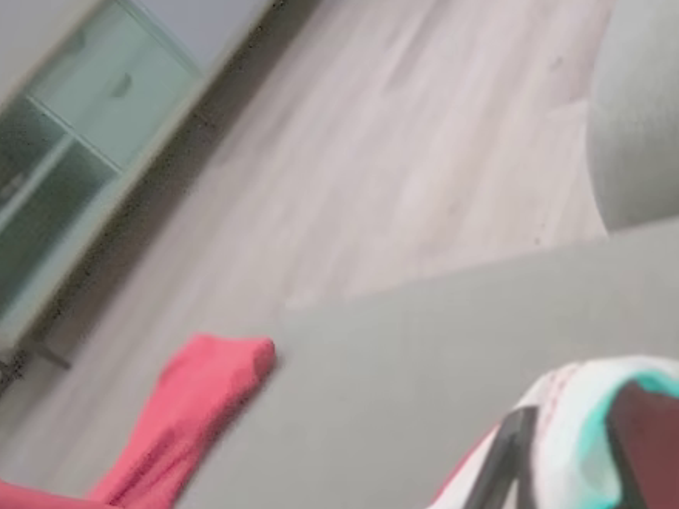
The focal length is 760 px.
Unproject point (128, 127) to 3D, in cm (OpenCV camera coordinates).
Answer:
(-56.3, -34.2, 242.1)

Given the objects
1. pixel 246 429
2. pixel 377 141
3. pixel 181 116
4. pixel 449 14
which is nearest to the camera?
pixel 246 429

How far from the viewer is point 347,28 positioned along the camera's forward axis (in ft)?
8.38

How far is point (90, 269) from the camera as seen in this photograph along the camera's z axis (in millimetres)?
2636

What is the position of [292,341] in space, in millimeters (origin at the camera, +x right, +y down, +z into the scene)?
(-34, 66, 602)

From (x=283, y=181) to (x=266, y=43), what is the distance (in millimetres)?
1212

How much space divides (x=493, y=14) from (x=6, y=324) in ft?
4.68

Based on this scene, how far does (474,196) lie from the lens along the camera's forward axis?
4.411 ft

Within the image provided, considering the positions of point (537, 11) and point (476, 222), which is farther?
point (537, 11)

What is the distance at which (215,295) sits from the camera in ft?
6.03

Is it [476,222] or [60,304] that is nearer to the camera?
[476,222]

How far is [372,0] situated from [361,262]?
4.545 feet

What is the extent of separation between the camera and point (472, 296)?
47.5 centimetres

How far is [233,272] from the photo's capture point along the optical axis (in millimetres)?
1853

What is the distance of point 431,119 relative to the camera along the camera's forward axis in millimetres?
1682

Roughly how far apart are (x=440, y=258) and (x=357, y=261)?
0.24 meters

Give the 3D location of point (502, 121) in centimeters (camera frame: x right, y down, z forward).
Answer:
(30.3, -25.3, 145.3)

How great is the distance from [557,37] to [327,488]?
131.3 centimetres

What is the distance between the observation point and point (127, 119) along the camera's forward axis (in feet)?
7.93

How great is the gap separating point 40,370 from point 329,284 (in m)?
1.18

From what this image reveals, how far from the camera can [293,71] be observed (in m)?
2.64

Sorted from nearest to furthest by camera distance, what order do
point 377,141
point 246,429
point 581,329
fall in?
point 581,329 → point 246,429 → point 377,141

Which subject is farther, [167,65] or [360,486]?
[167,65]
